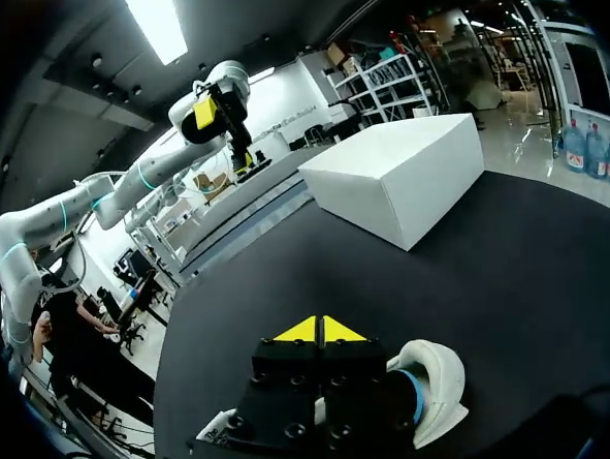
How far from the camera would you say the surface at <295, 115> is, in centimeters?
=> around 356.2 cm
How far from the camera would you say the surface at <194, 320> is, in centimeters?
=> around 52.9 cm
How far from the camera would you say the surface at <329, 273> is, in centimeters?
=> around 39.9 cm
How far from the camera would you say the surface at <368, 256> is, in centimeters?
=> around 37.6 cm
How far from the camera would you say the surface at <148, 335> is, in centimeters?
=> around 268.1 cm
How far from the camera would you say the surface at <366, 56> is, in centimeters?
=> around 259.9 cm
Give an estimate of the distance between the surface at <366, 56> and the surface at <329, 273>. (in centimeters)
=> around 376.7 cm
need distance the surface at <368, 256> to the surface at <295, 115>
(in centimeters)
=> around 384.1 cm
